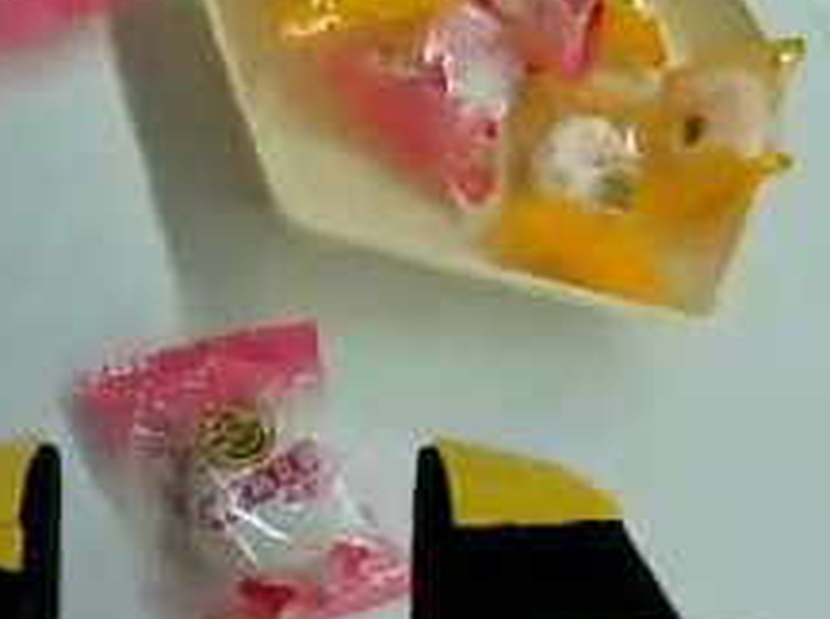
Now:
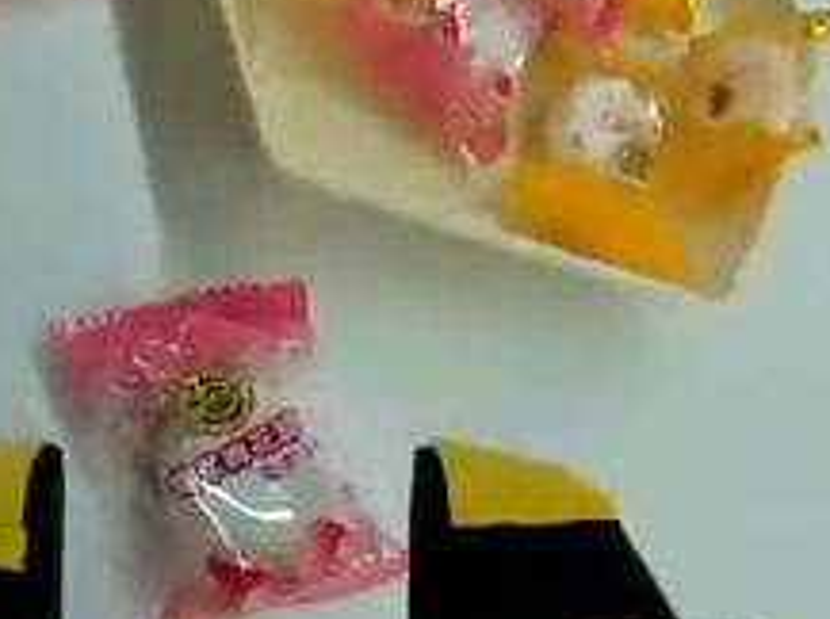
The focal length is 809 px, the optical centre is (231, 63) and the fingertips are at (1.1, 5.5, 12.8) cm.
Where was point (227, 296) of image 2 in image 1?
[243, 339]
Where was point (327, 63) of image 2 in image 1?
[323, 116]
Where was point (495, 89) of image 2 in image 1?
[483, 134]
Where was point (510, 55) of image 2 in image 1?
[495, 101]
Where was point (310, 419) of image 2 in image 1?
[327, 451]
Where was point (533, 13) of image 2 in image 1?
[514, 58]
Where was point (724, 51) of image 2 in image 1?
[696, 83]
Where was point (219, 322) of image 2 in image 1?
[237, 364]
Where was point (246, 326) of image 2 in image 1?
[262, 367]
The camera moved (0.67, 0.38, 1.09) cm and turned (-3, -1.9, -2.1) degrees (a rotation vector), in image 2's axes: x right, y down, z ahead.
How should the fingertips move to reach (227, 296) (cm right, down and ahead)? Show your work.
Same point in image 1: (243, 339)
Lens distortion: small
Without the rotation = (243, 339) rotated by (3, 1.9, 2.1) degrees = (260, 293)
Shift in x = 260 - 227 = 33 px
Pixels from centre = 260 - 231 = 29 px
Depth = (focal length * move right - pixels from centre * move ahead) / shift = (809 * 0.67 - 29 * 1.09) / 33 = (542.03 - 31.61) / 33 = 510.42 / 33 = 15.5 cm
Right of the camera = (x - centre x) * depth / focal length = (227 - 231) * 15.5 / 809 = -0.1 cm
Down from the camera = (y - centre y) * depth / focal length = (296 - 63) * 15.5 / 809 = 4.5 cm
From the fingertips = (right, down, depth) - fingertips = (-0.1, 4.5, 15.5) - (1.1, 5.5, 12.8) = (-1.2, -1.0, 2.7) cm
If I closed now, would that point be between the fingertips? no
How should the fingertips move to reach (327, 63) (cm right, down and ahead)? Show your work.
Same point in image 1: (323, 116)
Lens distortion: small
Without the rotation = (323, 116) rotated by (3, 1.9, 2.1) degrees = (349, 78)
Shift in x = 349 - 327 = 22 px
Pixels from centre = 349 - 231 = 118 px
Depth = (focal length * move right - pixels from centre * move ahead) / shift = (809 * 0.67 - 118 * 1.09) / 22 = (542.03 - 128.62) / 22 = 413.41 / 22 = 18.8 cm
Right of the camera = (x - centre x) * depth / focal length = (327 - 231) * 18.8 / 809 = 2.2 cm
Down from the camera = (y - centre y) * depth / focal length = (63 - 63) * 18.8 / 809 = 0.0 cm
From the fingertips = (right, down, depth) - fingertips = (2.2, 0.0, 18.8) - (1.1, 5.5, 12.8) = (1.1, -5.5, 6.0) cm
If I closed now, would that point be between the fingertips? no
